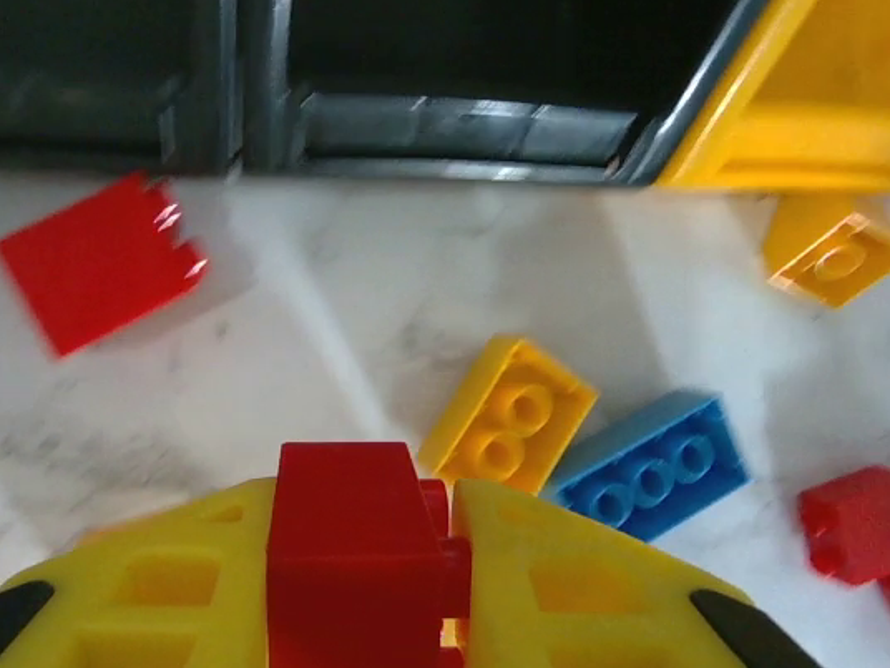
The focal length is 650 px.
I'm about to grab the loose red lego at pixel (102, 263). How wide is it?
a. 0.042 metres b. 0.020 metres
a. 0.042 metres
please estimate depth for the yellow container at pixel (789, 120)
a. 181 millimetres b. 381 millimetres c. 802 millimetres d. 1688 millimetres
a. 181 millimetres
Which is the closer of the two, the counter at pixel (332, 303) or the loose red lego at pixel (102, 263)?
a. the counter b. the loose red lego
b. the loose red lego
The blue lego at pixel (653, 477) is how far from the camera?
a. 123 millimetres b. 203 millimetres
b. 203 millimetres
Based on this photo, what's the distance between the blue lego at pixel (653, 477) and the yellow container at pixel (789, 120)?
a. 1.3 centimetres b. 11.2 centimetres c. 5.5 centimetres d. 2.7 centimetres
b. 11.2 centimetres
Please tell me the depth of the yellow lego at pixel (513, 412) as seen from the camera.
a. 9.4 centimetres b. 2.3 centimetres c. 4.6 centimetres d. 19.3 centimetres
d. 19.3 centimetres
